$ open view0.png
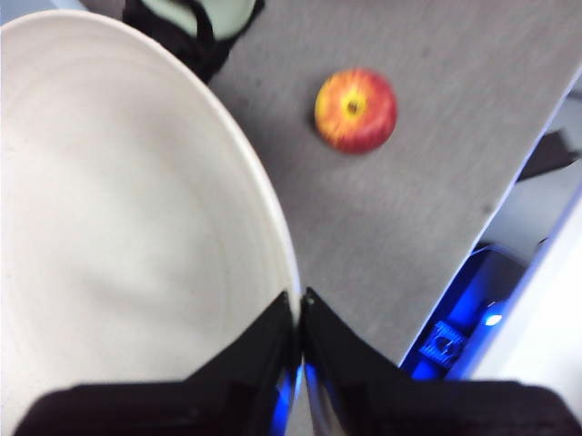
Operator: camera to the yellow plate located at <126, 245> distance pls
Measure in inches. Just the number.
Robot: 7.3
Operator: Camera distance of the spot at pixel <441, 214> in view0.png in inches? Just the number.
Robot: 14.7
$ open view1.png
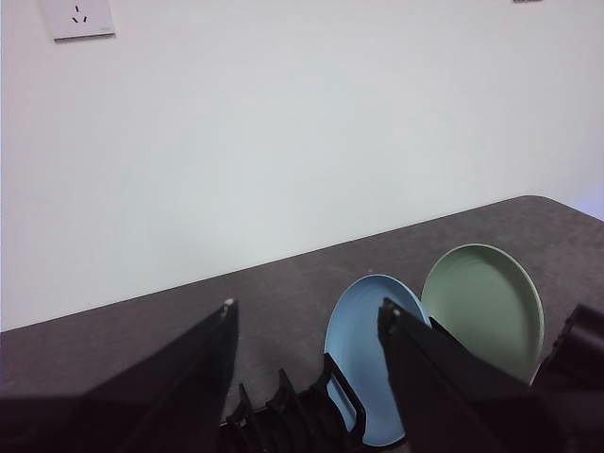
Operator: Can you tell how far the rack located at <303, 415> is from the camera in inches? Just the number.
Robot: 19.9
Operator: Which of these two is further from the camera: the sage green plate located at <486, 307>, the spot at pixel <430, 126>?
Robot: spot at pixel <430, 126>
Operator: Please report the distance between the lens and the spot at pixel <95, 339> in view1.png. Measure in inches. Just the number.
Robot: 29.4
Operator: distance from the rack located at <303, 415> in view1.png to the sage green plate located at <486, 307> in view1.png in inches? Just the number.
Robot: 11.5
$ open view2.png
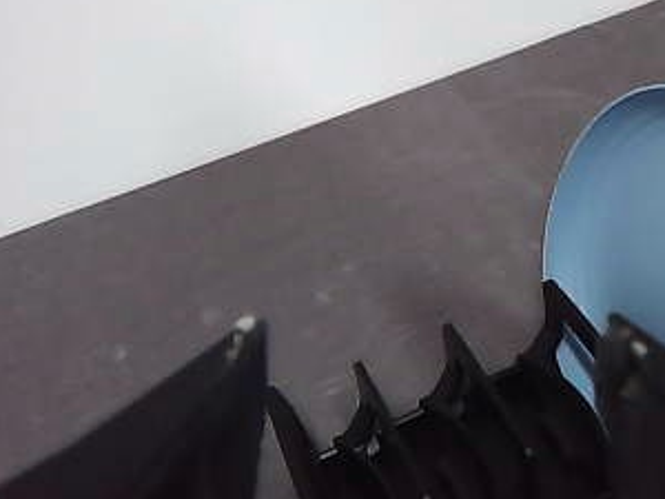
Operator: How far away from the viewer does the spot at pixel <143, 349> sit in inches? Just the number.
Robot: 28.7
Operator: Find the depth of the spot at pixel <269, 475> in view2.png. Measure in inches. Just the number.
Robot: 24.3
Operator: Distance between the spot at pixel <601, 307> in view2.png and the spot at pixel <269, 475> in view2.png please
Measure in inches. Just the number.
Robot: 8.6
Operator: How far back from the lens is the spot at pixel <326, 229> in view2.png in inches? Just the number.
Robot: 31.0
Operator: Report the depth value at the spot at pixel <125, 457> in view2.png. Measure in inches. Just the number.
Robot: 3.8
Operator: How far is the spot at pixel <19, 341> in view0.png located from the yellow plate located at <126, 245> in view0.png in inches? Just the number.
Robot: 2.8
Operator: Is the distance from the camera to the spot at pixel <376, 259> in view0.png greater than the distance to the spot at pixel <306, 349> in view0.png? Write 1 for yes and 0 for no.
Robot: 1
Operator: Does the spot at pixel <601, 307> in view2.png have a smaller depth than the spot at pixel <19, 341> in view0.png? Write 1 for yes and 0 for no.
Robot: 0
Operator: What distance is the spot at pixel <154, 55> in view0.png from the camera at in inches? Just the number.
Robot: 5.3
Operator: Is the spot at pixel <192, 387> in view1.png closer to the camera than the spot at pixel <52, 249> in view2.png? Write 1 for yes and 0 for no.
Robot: 1
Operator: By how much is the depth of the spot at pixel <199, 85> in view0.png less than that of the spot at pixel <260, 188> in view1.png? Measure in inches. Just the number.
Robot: 29.2
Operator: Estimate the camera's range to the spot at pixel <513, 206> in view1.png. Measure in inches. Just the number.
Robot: 44.0
